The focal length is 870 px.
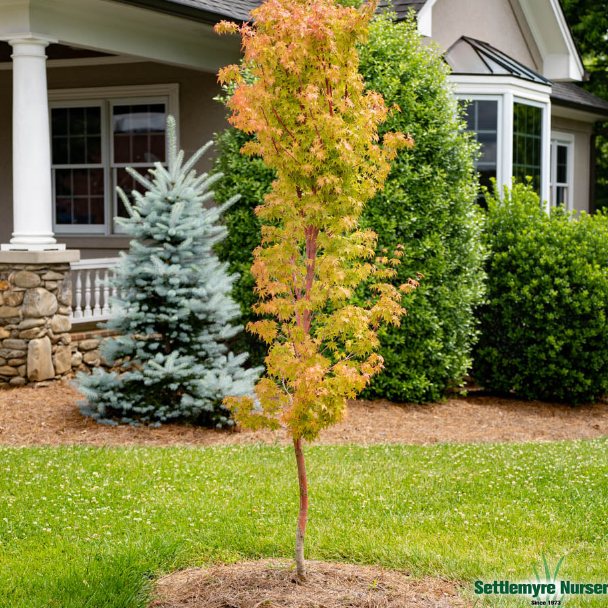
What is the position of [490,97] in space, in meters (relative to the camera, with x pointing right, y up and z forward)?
(2.41, 2.67, 11.24)

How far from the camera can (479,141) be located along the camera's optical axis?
11361 mm

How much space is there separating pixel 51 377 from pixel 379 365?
5.36 metres

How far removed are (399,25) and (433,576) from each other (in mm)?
6694

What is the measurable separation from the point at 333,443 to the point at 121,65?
22.4 feet

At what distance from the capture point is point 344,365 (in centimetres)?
400

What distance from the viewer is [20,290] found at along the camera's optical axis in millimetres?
8639

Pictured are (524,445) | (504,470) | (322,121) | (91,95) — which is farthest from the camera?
(91,95)

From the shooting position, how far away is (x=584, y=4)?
17388 millimetres

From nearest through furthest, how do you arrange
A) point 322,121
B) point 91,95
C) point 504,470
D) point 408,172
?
point 322,121 < point 504,470 < point 408,172 < point 91,95

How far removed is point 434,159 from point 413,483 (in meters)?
4.11

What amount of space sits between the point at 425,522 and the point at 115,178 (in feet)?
27.2

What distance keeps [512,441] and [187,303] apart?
312 cm

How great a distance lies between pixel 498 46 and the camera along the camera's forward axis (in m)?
13.2

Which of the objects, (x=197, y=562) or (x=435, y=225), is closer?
(x=197, y=562)

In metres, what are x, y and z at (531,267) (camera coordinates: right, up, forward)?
(2.52, 0.40, 9.64)

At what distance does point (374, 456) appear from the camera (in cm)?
660

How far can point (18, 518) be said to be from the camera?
4.94 m

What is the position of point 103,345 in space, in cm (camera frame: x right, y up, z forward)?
(-179, -37, 778)

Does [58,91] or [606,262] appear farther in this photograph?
[58,91]

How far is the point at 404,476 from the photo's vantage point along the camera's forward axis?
5963mm

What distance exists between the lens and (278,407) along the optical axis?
4.12 meters

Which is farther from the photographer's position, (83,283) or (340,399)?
(83,283)
